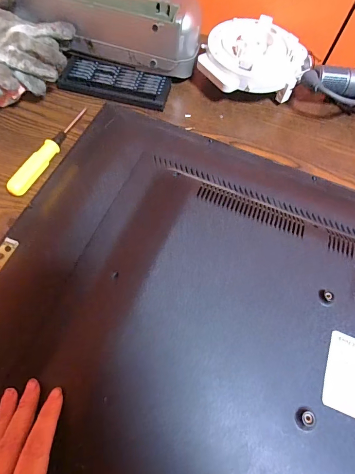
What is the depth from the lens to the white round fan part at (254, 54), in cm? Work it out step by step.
Edges: (210, 31), (294, 88)
Actual size across the view ≈ 15.0 cm
Size in the image = √((294 − 210)² + (88 − 31)²) = 102 px
Focal length ≈ 320 px
Depth = focal length × actual size ÷ size in the image = 320 × 15.0 ÷ 102 = 47.1 cm
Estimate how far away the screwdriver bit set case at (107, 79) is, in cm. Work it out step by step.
Edges: (63, 71), (168, 95)
Actual size across the view ≈ 15.8 cm
Size in the image = √((168 − 63)² + (95 − 71)²) = 108 px
Depth = focal length × actual size ÷ size in the image = 320 × 15.8 ÷ 108 = 46.8 cm
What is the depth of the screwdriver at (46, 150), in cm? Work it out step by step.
Edges: (85, 107), (11, 194)
Actual size across the view ≈ 14.2 cm
Size in the image = √((85 − 11)² + (194 − 107)²) = 114 px
Depth = focal length × actual size ÷ size in the image = 320 × 14.2 ÷ 114 = 39.9 cm
